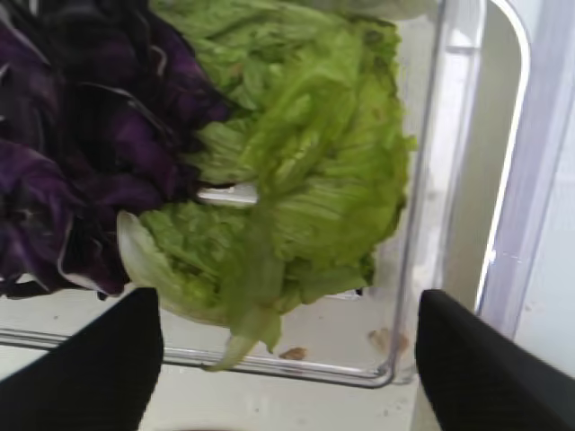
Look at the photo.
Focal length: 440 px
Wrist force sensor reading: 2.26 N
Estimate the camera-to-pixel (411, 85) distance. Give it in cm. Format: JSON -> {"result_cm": 17.9}
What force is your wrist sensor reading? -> My wrist force sensor reads 2.26 N.
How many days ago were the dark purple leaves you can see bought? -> Can't tell from a photo
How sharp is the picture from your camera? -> Somewhat blurry
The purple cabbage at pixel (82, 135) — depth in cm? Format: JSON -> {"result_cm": 16.3}
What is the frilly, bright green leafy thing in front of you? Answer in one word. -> Lettuce
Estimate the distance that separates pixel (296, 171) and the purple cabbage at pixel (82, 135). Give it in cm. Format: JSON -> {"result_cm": 8.0}
